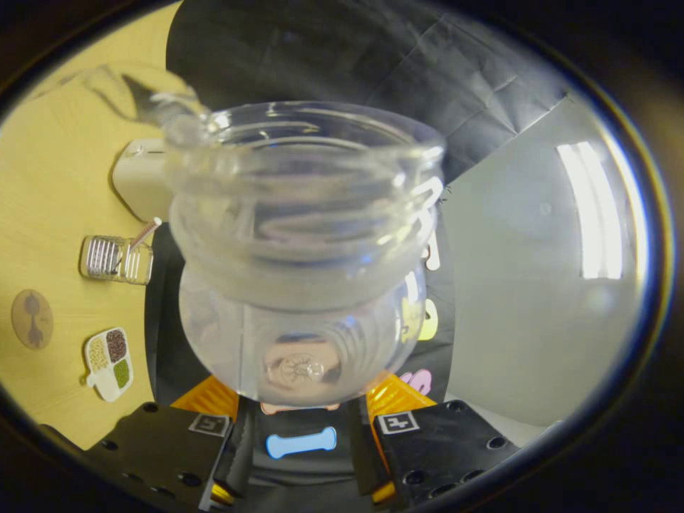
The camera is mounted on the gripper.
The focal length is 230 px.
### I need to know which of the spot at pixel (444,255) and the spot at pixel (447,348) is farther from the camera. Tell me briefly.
The spot at pixel (444,255), I'd say.

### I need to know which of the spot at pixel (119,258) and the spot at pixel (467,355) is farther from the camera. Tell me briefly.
The spot at pixel (467,355), I'd say.

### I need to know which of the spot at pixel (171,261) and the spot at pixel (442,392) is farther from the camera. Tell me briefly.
The spot at pixel (442,392), I'd say.

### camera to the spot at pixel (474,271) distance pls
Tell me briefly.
Approximately 143.9 centimeters.

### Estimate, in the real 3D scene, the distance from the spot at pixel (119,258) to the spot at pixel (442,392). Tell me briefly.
It comes to 138.1 centimeters.

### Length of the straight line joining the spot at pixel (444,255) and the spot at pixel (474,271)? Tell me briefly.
It comes to 41.1 centimeters.

